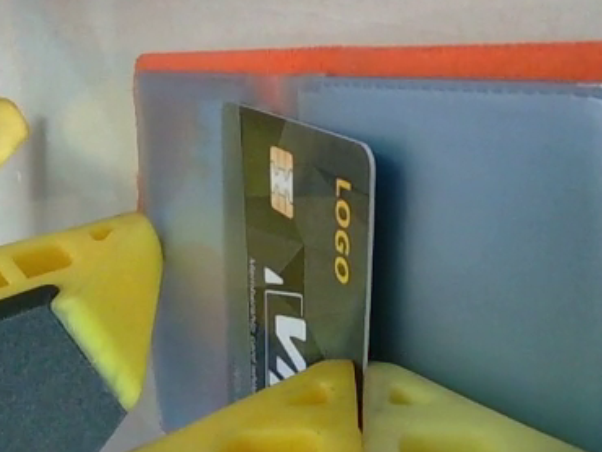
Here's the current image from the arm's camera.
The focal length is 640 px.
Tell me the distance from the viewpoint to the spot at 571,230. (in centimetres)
7.4 centimetres.
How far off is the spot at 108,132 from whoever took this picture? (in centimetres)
18.6 centimetres.
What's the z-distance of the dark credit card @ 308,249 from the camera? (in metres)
0.109 metres.
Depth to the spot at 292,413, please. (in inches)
3.1 inches.
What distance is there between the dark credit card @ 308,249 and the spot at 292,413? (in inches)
1.4 inches.
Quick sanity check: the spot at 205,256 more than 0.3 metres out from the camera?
Nope.
